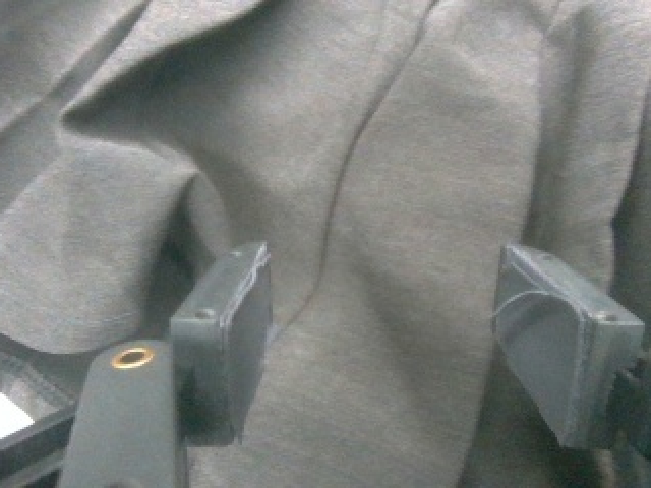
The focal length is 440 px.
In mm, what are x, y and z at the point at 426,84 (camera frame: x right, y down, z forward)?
(35, -55, 150)

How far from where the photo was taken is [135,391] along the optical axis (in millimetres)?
62

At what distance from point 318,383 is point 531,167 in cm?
9.7

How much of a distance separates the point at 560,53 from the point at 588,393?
13.2 centimetres

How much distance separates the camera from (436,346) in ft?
0.40

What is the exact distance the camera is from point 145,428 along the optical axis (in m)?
0.06

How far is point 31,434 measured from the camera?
6.3 centimetres

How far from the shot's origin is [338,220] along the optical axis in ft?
0.45

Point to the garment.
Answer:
(369, 153)

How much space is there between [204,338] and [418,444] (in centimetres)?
9.2

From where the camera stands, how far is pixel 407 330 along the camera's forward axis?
13.1 centimetres

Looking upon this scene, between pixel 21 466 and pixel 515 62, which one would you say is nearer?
pixel 21 466

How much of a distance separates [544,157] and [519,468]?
0.10 m

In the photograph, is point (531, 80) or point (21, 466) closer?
point (21, 466)

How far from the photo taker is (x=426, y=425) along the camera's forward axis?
133 millimetres

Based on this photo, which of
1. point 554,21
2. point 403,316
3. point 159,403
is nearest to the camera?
point 159,403

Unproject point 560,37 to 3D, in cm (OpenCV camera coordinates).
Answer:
(8.5, -7.5, 15.6)

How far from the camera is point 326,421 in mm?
131
